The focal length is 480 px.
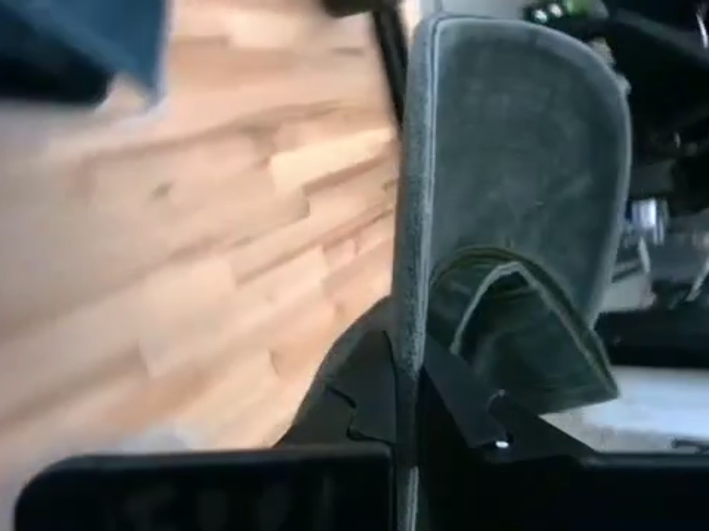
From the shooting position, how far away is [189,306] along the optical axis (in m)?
0.496

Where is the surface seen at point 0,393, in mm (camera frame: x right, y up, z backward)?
(-269, -97, -364)

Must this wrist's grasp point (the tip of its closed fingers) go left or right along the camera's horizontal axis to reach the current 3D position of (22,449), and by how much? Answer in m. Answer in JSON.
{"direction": "left", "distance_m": 0.270}

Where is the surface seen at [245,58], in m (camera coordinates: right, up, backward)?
(-0.132, 0.252, -0.583)

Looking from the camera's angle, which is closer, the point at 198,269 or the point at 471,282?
the point at 471,282

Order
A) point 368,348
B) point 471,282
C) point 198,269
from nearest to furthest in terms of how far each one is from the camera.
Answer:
point 368,348
point 471,282
point 198,269

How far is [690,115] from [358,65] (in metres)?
0.584

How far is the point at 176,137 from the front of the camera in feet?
1.640

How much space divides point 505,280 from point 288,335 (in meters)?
0.469

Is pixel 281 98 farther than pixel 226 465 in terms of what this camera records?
Yes

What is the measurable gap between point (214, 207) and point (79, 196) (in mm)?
141

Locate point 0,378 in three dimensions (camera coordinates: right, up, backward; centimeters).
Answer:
(-27.0, -8.6, -36.4)

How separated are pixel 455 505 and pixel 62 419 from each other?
1.398 feet

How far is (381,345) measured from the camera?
0.094m

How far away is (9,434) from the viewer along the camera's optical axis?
365 millimetres

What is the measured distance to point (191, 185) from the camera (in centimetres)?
51.0

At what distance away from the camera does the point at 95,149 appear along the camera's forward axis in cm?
43.4

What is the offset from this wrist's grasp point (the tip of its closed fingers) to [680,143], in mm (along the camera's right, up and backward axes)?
(176, 90, -162)

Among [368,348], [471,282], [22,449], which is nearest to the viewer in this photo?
[368,348]

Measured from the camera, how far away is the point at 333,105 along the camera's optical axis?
0.705 metres

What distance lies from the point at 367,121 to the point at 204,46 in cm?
29.9

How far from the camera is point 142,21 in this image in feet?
1.024

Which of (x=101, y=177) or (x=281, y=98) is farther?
(x=281, y=98)

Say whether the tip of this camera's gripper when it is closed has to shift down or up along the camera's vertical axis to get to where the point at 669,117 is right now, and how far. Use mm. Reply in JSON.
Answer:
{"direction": "up", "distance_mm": 104}

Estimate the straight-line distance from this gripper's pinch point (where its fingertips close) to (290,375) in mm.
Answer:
510

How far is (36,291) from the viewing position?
38.8cm
